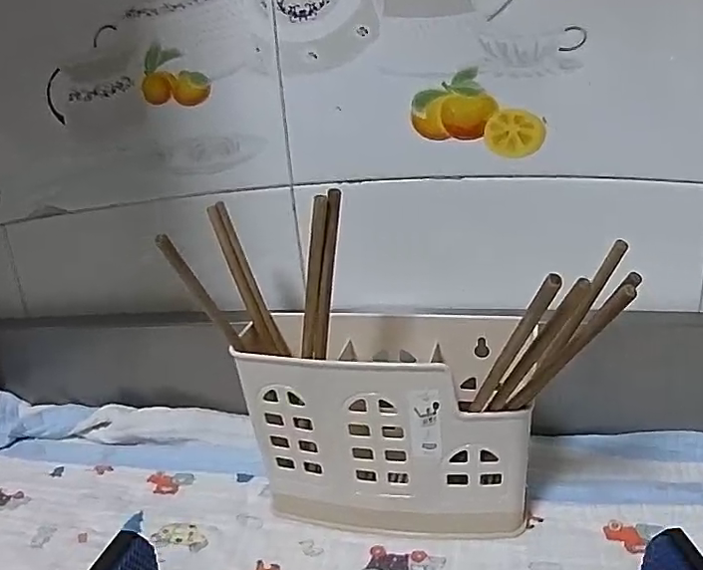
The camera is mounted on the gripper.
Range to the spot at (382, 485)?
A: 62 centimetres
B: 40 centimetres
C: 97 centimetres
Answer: B
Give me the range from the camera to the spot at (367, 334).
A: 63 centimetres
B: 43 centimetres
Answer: B
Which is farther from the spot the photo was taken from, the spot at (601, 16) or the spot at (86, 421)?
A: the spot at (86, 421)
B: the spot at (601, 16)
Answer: A
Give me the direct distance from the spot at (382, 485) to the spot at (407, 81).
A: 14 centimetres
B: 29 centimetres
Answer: B
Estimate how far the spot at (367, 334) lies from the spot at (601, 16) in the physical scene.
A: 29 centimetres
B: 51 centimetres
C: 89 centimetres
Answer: A
